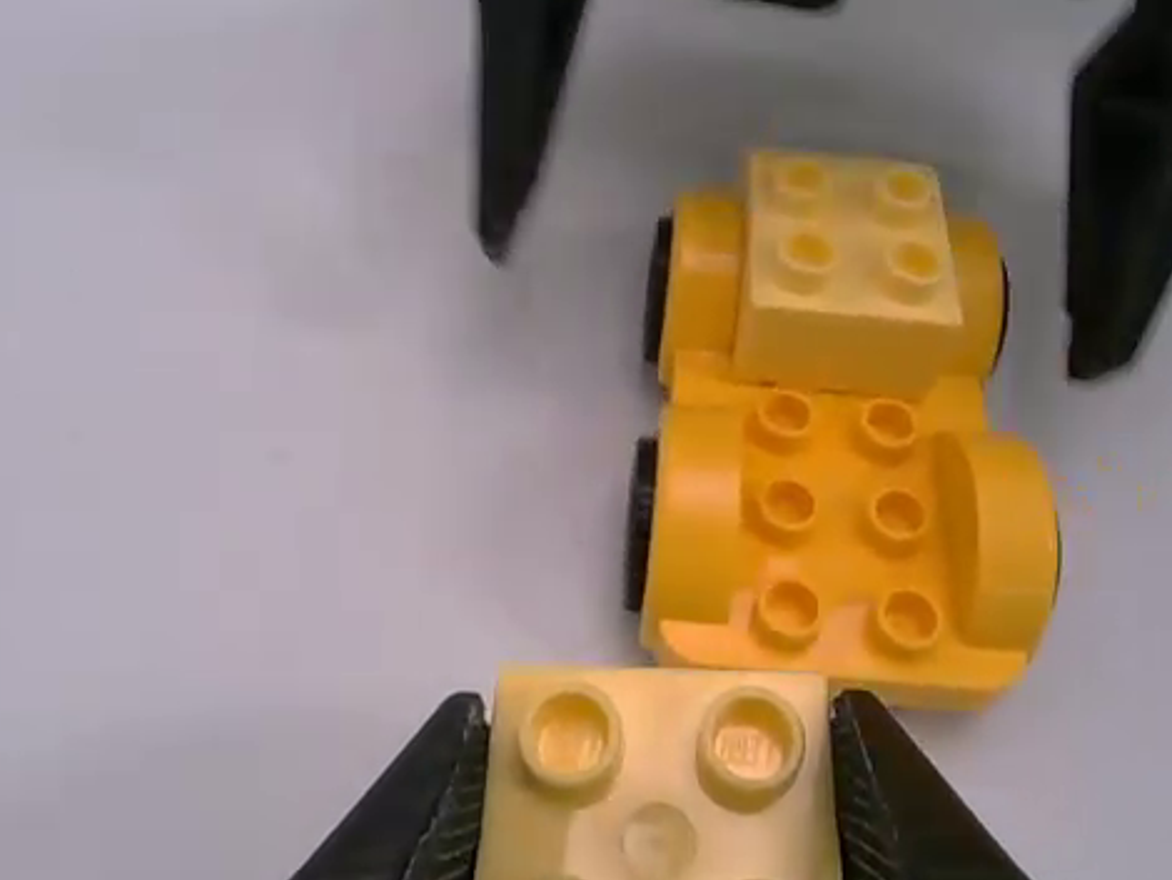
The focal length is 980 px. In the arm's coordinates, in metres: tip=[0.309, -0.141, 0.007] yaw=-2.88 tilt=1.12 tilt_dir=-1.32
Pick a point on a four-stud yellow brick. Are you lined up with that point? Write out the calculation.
Four-stud yellow brick: pixel (662, 836)
Spot straight below the gripper: (644, 753)
Error right in the picture ≈ 0.002 m
Error up in the picture ≈ -0.009 m
Picture right, in the arm's axes = (cos(yaw), sin(yaw)) = (cos(-2.88), sin(-2.88)) = (-0.966, -0.259)
Picture up, in the arm's axes = (-sin(yaw), cos(yaw)) = (0.259, -0.966)
Move = error right · picture right + error up · picture up = 0.002 · (-0.966, -0.259) + (-0.009) · (0.259, -0.966) = (-0.004, 0.008) m
Target = tip + move = (0.309, -0.141) + (-0.004, 0.008) = (0.305, -0.133) m
Distance to move = √((-0.004)² + 0.008²) = 0.009 m
Lined up (within 0.02 m)? 0.009 < 0.02, so yes
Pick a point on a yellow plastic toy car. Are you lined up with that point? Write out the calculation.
Yellow plastic toy car: pixel (836, 517)
Spot straight below the gripper: (644, 753)
Error right in the picture ≈ 0.029 m
Error up in the picture ≈ 0.044 m
Picture right, in the arm's axes = (cos(yaw), sin(yaw)) = (cos(-2.88), sin(-2.88)) = (-0.966, -0.259)
Picture up, in the arm's axes = (-sin(yaw), cos(yaw)) = (0.259, -0.966)
Move = error right · picture right + error up · picture up = 0.029 · (-0.966, -0.259) + 0.044 · (0.259, -0.966) = (-0.017, -0.050) m
Target = tip + move = (0.309, -0.141) + (-0.017, -0.050) = (0.292, -0.191) m
Distance to move = √((-0.017)² + (-0.050)²) = 0.053 m
Lined up (within 0.02 m)? 0.053 ≥ 0.02, so no
